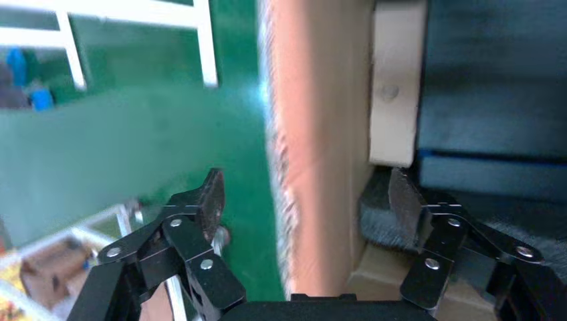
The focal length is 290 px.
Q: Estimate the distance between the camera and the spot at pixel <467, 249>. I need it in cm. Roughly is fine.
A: 10 centimetres from the camera.
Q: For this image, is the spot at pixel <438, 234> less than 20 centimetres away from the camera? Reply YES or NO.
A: YES
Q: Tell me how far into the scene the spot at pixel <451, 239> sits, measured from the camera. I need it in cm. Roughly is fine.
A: Roughly 10 centimetres.
